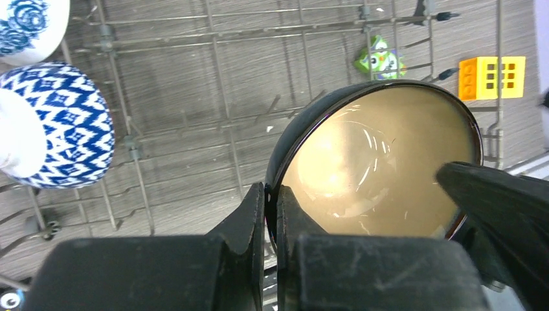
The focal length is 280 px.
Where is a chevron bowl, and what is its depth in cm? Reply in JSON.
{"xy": [56, 121], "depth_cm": 20.7}
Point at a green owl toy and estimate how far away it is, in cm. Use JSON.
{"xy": [384, 59], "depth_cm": 39.2}
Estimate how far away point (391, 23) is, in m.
0.402
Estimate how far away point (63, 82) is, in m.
0.217
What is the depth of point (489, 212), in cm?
11.5
